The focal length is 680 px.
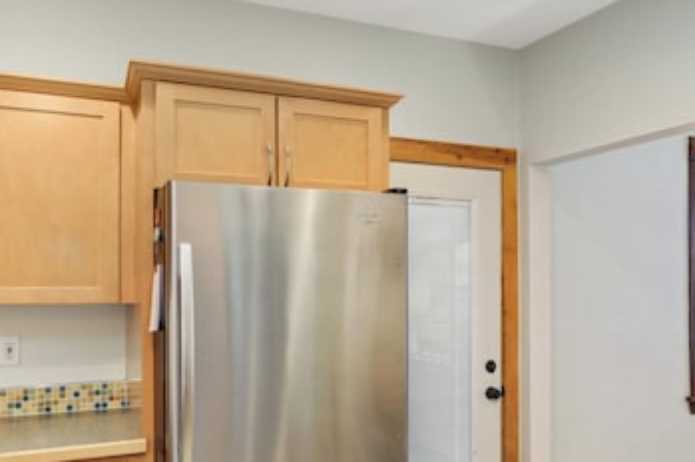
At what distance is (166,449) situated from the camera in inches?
83.4

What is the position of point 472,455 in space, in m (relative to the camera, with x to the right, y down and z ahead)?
(0.64, 1.14, 3.37)

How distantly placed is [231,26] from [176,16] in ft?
0.78

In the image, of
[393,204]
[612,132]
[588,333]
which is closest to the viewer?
[393,204]

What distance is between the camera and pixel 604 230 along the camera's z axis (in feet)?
12.4

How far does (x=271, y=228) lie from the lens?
7.21ft

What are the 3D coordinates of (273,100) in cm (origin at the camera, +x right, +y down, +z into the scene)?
(-25, -45, 245)

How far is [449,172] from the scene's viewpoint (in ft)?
11.3

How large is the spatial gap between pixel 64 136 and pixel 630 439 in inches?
127

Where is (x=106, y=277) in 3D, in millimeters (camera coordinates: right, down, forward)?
(-866, 174, 2480)

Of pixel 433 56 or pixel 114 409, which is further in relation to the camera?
pixel 433 56

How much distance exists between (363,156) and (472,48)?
51.9 inches

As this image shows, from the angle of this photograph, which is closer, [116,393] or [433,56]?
[116,393]

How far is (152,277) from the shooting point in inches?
90.9

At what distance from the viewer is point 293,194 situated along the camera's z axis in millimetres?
2237

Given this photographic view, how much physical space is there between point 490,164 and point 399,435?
170 centimetres

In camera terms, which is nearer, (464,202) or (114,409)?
(114,409)

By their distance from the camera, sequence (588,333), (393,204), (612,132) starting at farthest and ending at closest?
(588,333)
(612,132)
(393,204)

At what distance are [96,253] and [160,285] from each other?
0.44 meters

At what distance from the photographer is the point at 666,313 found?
3.91 metres

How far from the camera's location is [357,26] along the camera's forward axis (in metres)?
3.31

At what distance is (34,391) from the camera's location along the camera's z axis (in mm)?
2641

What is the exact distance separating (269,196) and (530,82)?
194cm
